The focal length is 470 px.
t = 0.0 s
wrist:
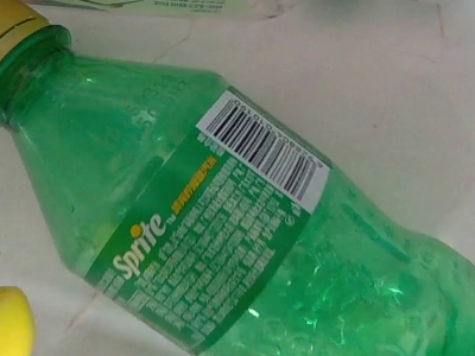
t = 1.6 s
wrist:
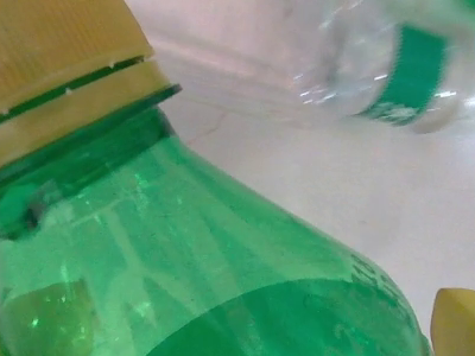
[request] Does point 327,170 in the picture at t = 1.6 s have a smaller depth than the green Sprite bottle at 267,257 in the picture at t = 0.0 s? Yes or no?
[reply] No.
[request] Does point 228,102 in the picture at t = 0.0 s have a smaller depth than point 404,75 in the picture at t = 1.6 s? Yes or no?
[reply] Yes.
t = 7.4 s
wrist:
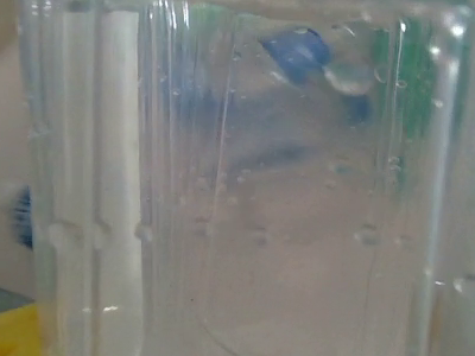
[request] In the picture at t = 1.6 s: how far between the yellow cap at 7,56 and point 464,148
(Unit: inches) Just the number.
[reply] 7
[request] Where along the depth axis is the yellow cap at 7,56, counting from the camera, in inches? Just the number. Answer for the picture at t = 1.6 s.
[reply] 2
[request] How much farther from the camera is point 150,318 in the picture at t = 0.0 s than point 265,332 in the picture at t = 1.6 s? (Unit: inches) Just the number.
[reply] 2
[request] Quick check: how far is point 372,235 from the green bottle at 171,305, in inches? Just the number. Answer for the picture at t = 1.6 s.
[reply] 6
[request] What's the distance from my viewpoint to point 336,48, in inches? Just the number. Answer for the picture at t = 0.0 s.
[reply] 6
